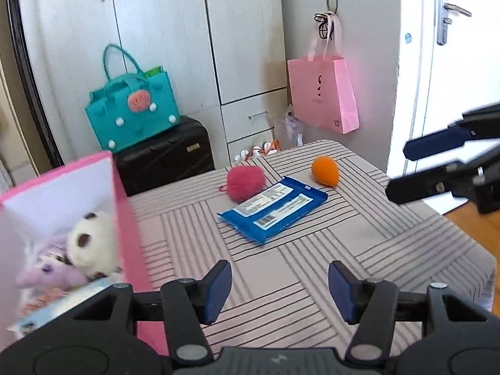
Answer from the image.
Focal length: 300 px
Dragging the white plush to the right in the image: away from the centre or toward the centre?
toward the centre
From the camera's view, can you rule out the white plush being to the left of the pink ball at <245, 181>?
no
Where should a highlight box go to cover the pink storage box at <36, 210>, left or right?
left
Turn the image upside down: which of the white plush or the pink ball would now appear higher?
the white plush
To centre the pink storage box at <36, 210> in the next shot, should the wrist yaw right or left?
left
